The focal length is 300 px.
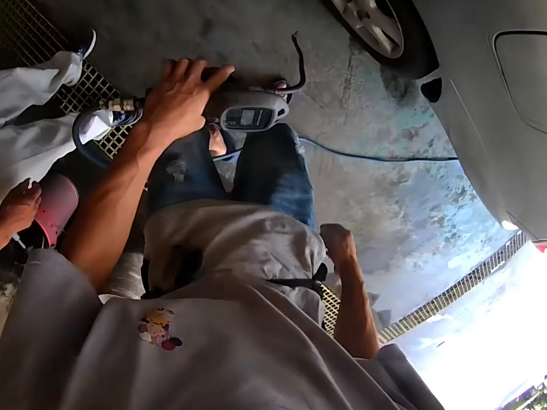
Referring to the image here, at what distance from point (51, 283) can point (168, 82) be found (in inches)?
12.36

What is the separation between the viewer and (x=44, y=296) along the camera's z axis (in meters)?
0.221

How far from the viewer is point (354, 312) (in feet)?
1.686

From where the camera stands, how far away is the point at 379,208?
5.065 feet

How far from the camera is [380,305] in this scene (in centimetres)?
214.9

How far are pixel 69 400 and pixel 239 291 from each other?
268 millimetres

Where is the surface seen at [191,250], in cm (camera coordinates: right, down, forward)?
(-12.5, 7.1, 45.5)

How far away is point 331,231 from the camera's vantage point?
67.0 cm

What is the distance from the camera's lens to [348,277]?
587 millimetres

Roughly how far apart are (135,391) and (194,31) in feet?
3.887

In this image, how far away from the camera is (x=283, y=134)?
2.473 feet

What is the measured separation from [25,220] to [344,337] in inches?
25.50

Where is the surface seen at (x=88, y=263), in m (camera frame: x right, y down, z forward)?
(-0.218, 0.075, 0.310)

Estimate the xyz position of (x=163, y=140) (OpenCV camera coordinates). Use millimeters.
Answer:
(-146, -86, 381)

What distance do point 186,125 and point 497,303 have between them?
323.0cm

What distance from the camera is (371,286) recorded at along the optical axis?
6.549 feet

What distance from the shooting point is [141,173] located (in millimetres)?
375

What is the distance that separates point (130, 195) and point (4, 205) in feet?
1.157
